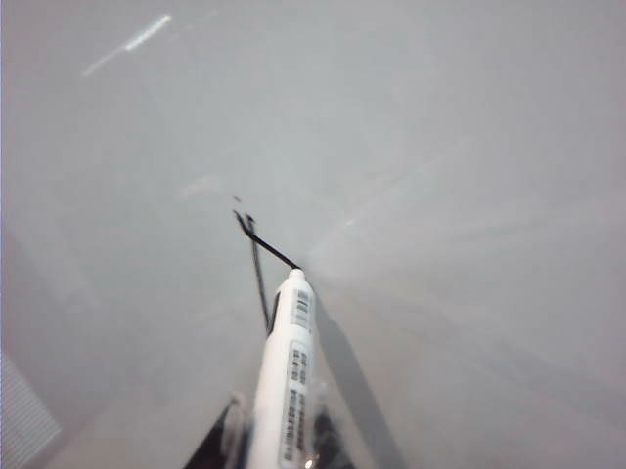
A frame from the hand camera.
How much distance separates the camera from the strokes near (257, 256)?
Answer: about 20.9 cm
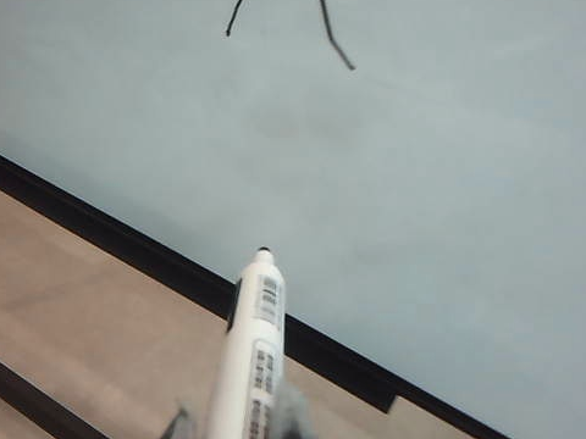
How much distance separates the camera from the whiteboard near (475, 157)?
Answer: about 33.2 cm
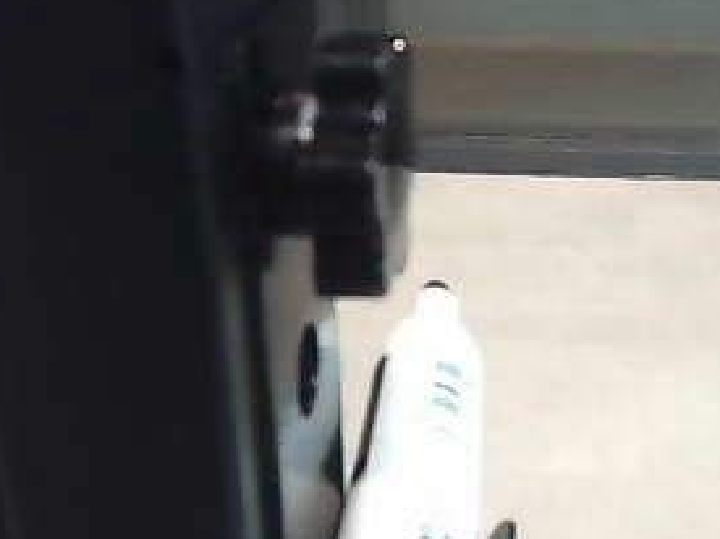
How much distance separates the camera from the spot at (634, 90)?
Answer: about 207.5 cm
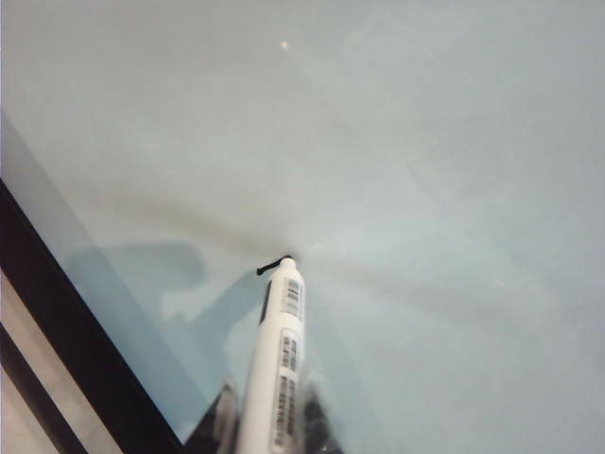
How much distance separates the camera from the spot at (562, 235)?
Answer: about 13.1 cm
